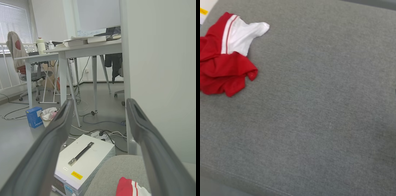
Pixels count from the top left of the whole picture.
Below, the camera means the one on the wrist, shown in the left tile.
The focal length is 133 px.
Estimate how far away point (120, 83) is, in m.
2.877
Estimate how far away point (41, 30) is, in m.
2.867
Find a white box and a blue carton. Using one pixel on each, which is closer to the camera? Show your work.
White box: at (84, 161), depth: about 69.7 cm
Blue carton: at (34, 117), depth: about 143.5 cm
Compare the depths: 69.7 < 143.5
Closer: white box
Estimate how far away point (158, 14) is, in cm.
47.3
